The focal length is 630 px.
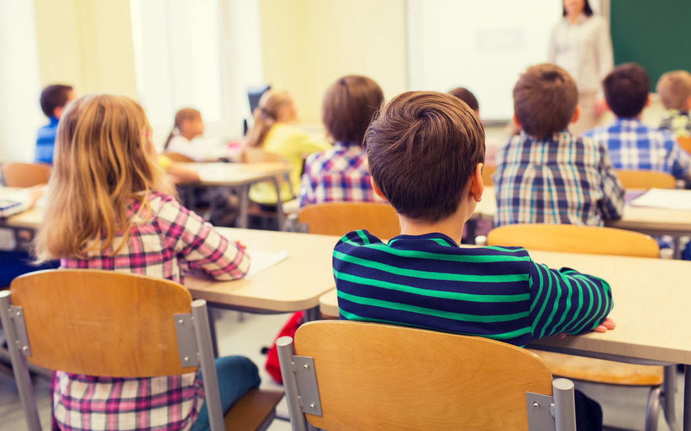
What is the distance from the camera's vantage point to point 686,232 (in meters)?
1.98

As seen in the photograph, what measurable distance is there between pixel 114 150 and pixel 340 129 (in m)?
1.11

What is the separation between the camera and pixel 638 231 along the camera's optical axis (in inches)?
82.0

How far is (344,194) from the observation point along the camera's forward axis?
2400 mm

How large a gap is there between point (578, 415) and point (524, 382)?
1.33ft

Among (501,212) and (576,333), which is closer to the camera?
(576,333)

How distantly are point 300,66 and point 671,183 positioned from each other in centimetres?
512

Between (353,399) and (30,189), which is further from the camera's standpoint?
(30,189)

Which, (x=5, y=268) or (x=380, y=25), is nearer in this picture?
(x=5, y=268)

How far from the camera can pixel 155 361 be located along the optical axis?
126cm

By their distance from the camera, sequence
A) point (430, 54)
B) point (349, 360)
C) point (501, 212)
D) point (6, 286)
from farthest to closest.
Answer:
1. point (430, 54)
2. point (6, 286)
3. point (501, 212)
4. point (349, 360)

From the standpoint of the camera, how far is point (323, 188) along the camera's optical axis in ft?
7.98

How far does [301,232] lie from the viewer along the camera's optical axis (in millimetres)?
2234

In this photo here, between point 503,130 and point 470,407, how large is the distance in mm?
5795

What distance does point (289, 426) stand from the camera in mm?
2176

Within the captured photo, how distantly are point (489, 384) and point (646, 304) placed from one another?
1.85 ft

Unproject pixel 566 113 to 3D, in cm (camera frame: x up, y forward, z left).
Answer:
(34, 208, -73)

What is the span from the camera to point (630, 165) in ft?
9.70

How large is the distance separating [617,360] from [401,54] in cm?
585

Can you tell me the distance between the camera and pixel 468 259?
3.06 feet

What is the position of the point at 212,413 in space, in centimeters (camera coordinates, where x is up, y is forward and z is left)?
(-41, 131, 28)

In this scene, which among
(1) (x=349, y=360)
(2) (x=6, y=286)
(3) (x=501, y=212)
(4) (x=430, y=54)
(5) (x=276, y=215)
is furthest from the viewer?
(4) (x=430, y=54)

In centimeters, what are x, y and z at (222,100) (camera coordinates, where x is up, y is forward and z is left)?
(120, 652, 127)
